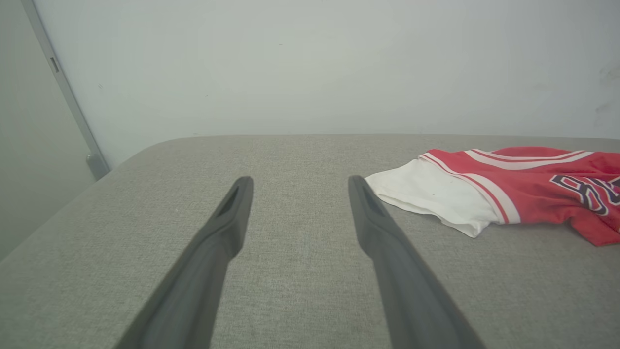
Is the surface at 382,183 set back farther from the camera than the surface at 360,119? No.
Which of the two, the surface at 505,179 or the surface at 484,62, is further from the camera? The surface at 484,62.
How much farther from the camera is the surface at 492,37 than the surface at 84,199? 18.7 centimeters.
